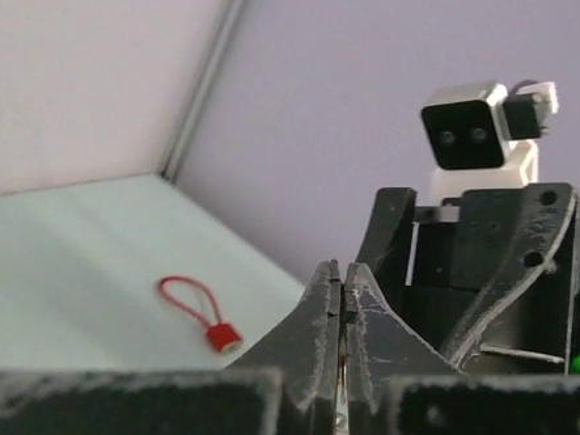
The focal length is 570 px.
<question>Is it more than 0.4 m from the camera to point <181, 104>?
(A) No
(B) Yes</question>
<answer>(B)</answer>
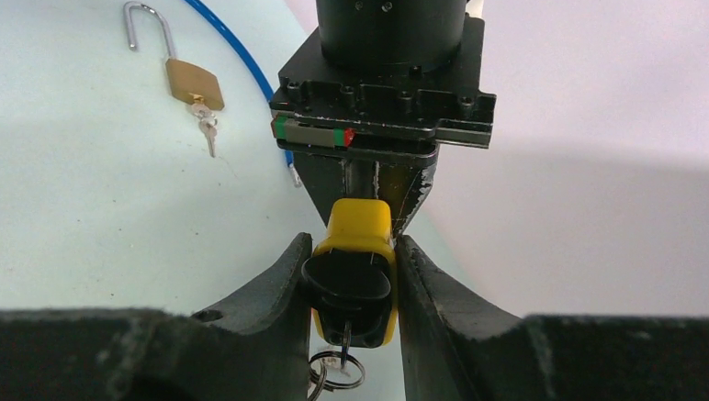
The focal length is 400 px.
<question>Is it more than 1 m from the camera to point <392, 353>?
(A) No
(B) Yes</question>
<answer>(A)</answer>
